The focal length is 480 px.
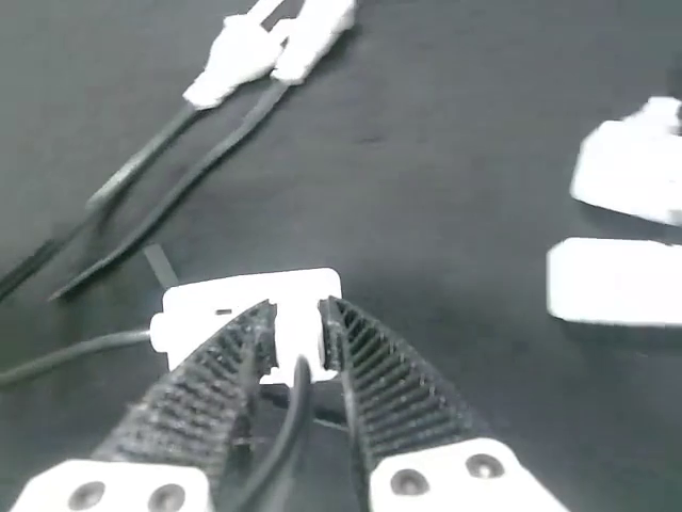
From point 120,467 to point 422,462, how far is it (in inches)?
1.87

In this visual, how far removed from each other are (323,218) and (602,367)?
125mm

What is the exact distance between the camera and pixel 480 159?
0.678ft

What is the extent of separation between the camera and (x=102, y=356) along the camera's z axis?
19.2 centimetres

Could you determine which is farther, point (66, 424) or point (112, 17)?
point (112, 17)

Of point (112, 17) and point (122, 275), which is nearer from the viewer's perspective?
point (122, 275)

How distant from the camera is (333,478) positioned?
0.599ft

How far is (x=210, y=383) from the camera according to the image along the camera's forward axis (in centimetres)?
9.7

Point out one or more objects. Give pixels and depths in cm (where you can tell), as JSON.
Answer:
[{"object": "black cable", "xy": [299, 390]}, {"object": "socket block", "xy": [209, 304], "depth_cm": 14.8}]

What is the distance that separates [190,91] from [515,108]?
0.142 metres

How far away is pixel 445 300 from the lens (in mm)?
195

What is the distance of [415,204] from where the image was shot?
203 millimetres

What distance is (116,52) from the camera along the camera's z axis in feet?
0.714

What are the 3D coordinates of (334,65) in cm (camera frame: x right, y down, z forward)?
(0.0, -8.1, 21.6)

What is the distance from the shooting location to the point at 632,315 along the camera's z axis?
0.178 metres

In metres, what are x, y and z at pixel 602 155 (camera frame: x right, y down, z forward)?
(0.107, -0.037, 0.194)

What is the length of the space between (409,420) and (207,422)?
0.037m

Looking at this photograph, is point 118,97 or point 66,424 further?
point 118,97
